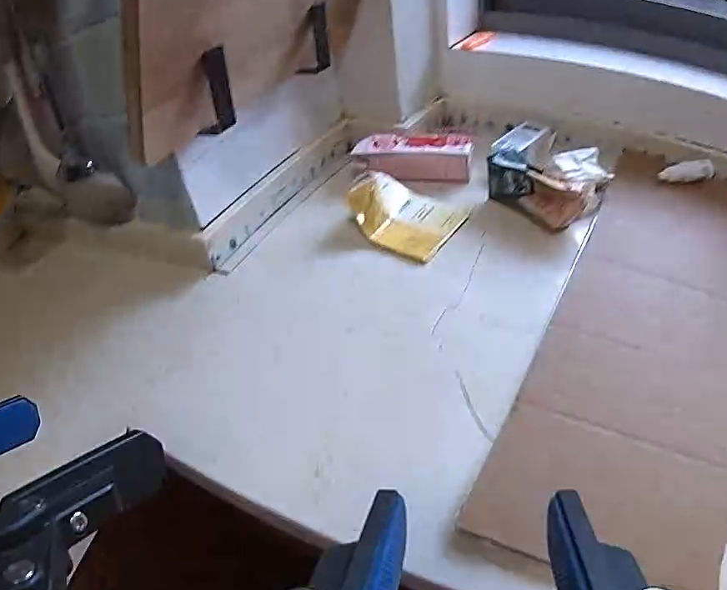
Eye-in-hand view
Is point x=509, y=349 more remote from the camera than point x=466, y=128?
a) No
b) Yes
a)
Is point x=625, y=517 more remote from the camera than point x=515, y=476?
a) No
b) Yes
a)
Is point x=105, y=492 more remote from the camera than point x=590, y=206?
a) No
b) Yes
a)
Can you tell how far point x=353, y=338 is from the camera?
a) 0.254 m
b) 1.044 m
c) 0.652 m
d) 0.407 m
d)
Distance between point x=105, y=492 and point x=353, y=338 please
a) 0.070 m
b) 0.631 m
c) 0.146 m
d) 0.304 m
d)
